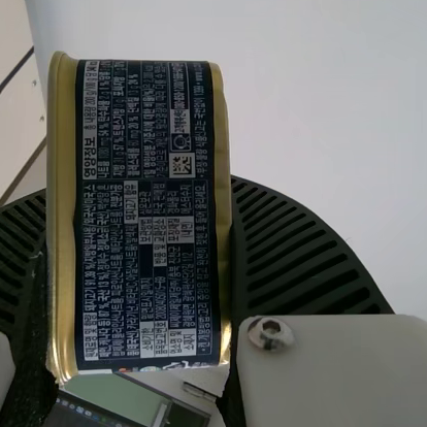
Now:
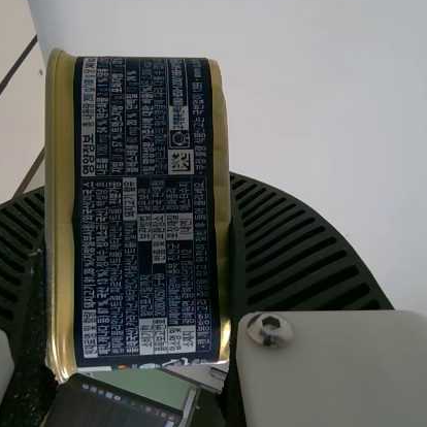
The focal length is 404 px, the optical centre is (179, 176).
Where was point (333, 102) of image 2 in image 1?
[320, 131]
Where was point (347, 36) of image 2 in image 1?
[336, 69]
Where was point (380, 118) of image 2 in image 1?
[364, 149]
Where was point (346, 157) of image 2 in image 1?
[330, 184]
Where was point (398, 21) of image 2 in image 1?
[385, 59]
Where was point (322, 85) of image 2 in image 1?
[310, 114]
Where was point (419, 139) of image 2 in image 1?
[400, 172]
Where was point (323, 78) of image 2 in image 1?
[311, 108]
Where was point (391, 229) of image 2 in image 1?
[370, 256]
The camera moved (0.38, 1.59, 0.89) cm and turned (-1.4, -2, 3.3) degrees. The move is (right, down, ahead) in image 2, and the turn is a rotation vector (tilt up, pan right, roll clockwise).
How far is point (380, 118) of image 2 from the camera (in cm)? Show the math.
In image 1: (364, 149)
Lens distortion: small
Without the rotation = (364, 149) rotated by (1.4, 2, -3.3) degrees = (380, 127)
Shift in y = 127 - 118 = 9 px, too small to triangulate
Depth ≈ 67.3 cm
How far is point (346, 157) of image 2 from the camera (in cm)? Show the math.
In image 1: (330, 184)
Lens distortion: small
Without the rotation = (330, 184) rotated by (1.4, 2, -3.3) degrees = (346, 165)
Shift in y = 165 - 157 = 8 px, too small to triangulate
Depth ≈ 75.5 cm
